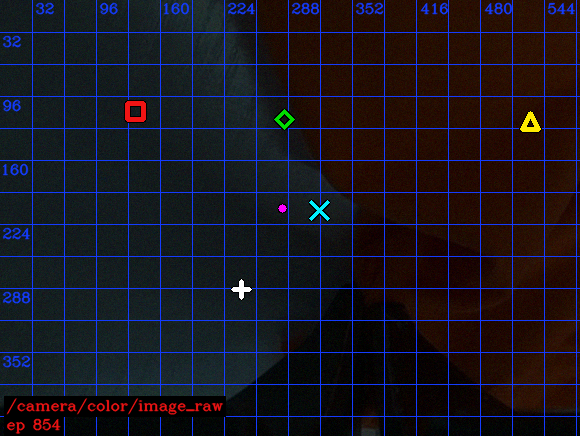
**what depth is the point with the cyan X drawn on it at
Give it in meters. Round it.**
Close to 0.14 metres.

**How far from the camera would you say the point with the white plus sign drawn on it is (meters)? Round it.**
Maybe 0.14 metres.

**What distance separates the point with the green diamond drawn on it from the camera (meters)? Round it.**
Estimated at 0.13 metres.

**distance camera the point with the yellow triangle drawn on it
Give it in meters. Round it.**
0.14 metres from the camera.

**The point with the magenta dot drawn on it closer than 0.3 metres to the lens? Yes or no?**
yes

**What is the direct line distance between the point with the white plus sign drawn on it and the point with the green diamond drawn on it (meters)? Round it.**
0.04 metres or so.

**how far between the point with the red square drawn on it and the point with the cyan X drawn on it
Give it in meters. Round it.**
My estimate is 0.04 metres.

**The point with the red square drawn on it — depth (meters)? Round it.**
Depth: 0.12 metres.

